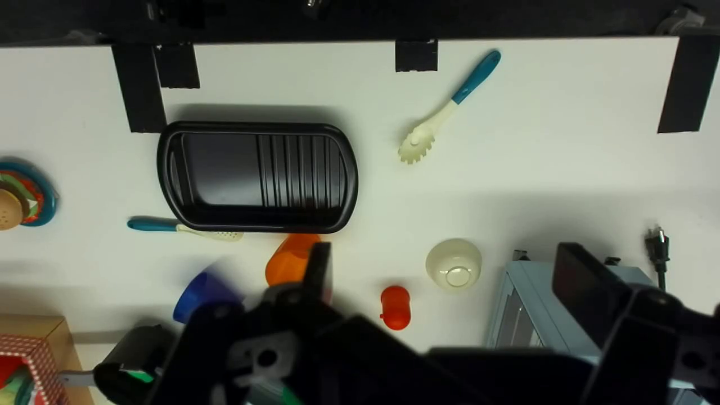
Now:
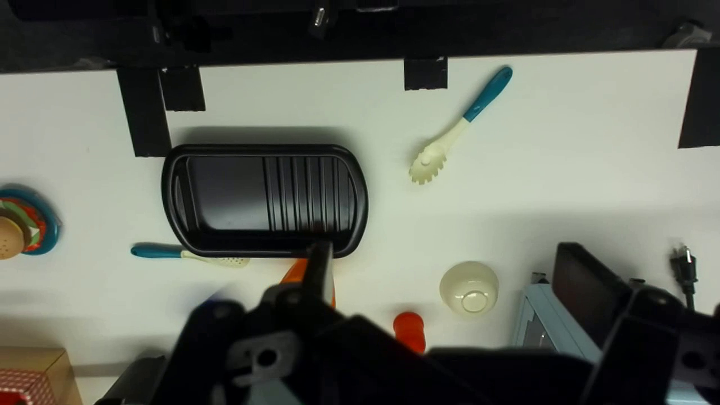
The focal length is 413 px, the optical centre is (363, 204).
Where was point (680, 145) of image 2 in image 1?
[660, 130]
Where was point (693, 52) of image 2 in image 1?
[675, 39]
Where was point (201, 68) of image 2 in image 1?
[196, 46]
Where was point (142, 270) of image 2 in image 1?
[137, 243]
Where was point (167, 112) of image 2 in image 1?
[162, 89]
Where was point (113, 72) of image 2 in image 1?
[108, 48]
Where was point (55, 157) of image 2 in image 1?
[52, 131]
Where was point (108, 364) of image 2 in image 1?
[106, 332]
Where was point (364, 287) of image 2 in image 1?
[354, 262]
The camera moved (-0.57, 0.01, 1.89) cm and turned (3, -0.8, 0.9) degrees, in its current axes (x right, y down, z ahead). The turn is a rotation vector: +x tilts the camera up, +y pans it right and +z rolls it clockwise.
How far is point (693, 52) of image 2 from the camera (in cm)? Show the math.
Same point in image 1: (675, 39)
Lens distortion: small
With the camera's turn undone = (675, 39) rotated by (-3, 0.8, -0.9) degrees = (675, 57)
Shift in x = 675 - 693 = -18 px
Pixels from centre = 675 - 363 = 312 px
Depth = (focal length · move right - pixels from centre · move ahead) / shift = (413 · (-0.57) - 312 · 1.89) / (-18) = (-235.41 - 589.68) / (-18) = -825.09 / (-18) = 45.8 cm
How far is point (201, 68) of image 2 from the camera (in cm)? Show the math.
Same point in image 1: (196, 46)
Lens distortion: small
With the camera's turn undone = (196, 46) rotated by (-3, 0.8, -0.9) degrees = (203, 74)
Shift in y = 74 - 68 = 6 px, too small to triangulate
Depth ≈ 48.2 cm
